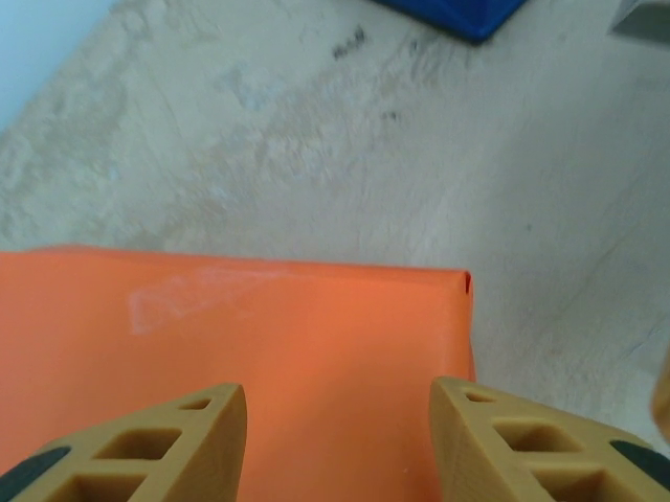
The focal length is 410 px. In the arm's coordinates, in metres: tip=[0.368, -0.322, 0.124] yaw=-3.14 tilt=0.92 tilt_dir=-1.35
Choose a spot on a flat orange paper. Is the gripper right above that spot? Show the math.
Flat orange paper: at (262, 334)
Spot straight below the gripper: (362, 406)
Gap right in the image ~ -0.033 m
Gap up in the image ~ 0.023 m
Image right, in the arm's axes = (cos(yaw), sin(yaw)) = (cos(-3.14), sin(-3.14)) = (-1.000, -0.002)
Image up, in the arm's axes = (-sin(yaw), cos(yaw)) = (0.002, -1.000)
Move = gap right * image right + gap up * image up = -0.033 * (-1.000, -0.002) + 0.023 * (0.002, -1.000) = (0.033, -0.023) m
Goal = tip + move = (0.368, -0.322) + (0.033, -0.023) = (0.401, -0.345) m
Length of the move = sqrt(0.033**2 + (-0.023)**2) = 0.040 m
Lined up (within 0.02 m)? 0.040 >= 0.02, so no
